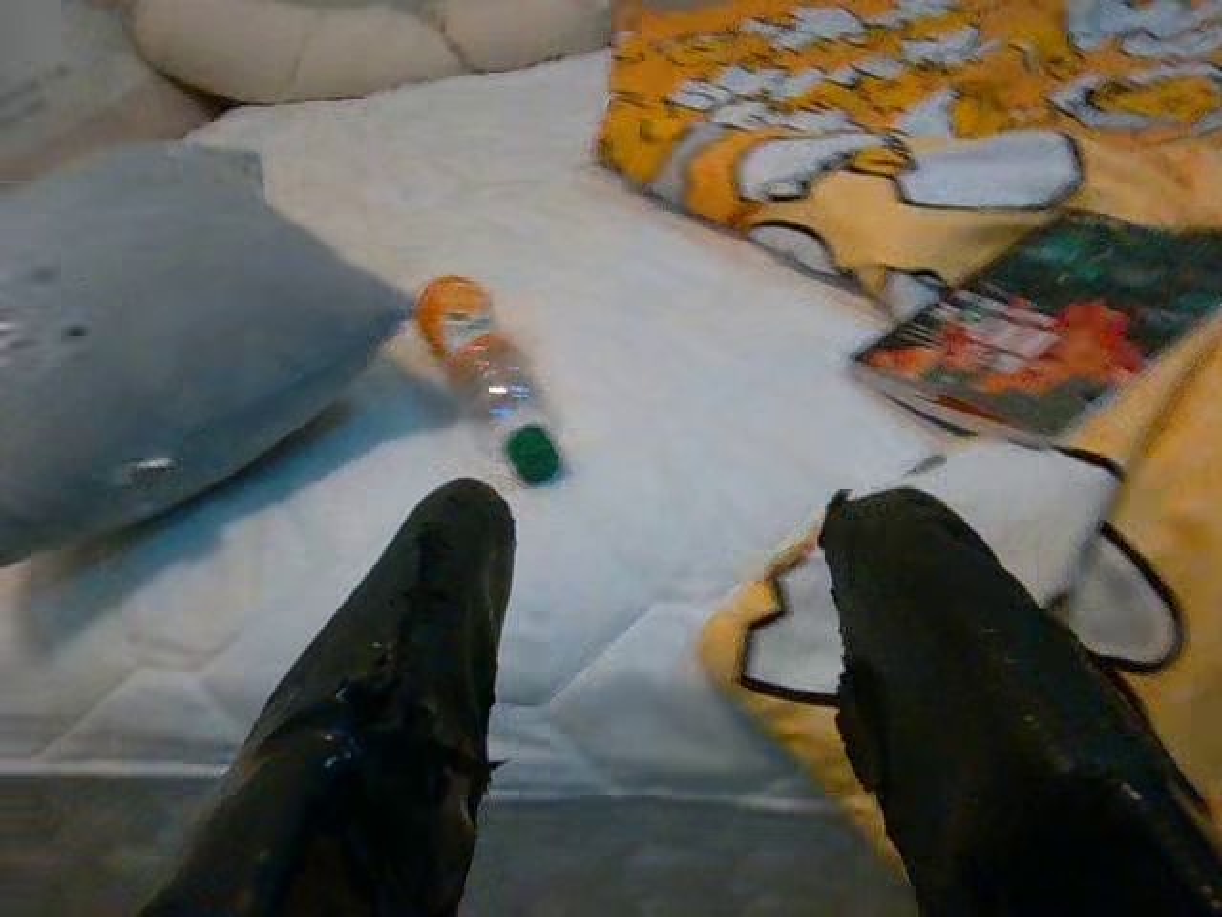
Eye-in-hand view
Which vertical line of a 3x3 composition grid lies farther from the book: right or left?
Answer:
left
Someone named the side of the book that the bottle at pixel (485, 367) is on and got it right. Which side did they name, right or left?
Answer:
left
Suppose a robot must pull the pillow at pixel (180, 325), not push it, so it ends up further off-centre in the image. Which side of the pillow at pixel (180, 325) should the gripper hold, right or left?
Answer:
left
